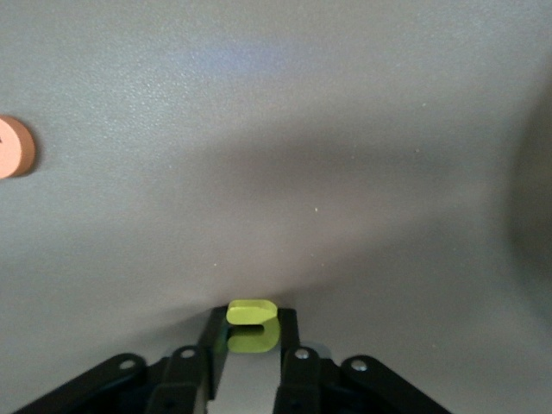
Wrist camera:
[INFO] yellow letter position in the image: (253, 328)
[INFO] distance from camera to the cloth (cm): cloth not visible
